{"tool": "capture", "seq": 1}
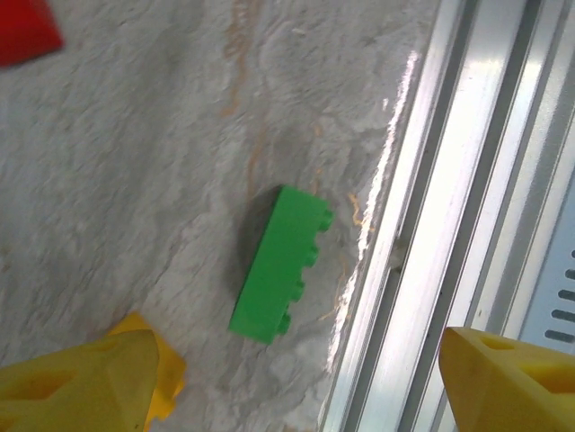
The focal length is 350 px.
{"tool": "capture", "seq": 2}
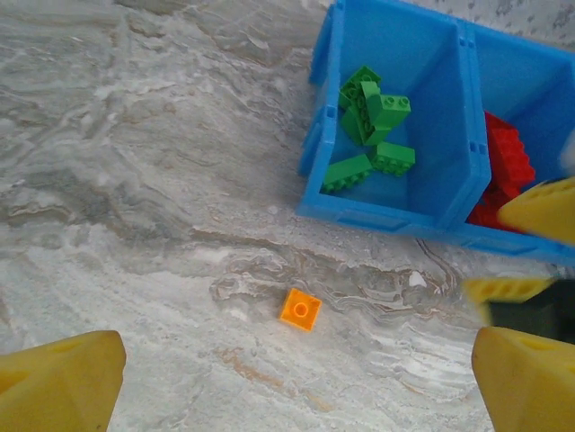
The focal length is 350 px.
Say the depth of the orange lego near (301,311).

337 mm

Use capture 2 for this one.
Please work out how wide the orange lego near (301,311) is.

35 mm

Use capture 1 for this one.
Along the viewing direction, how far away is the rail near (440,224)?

172 mm

